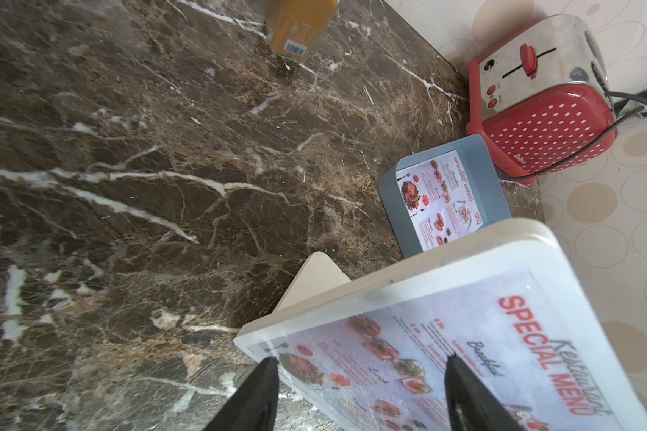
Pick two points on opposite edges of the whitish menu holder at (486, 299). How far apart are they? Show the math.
Physical span ≈ 20.0 cm
Edges: (237, 336), (605, 336)
Span in pixels = 605 − 237 = 368 px
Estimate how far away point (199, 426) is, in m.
0.18
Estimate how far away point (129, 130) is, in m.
0.19
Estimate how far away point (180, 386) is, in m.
0.18
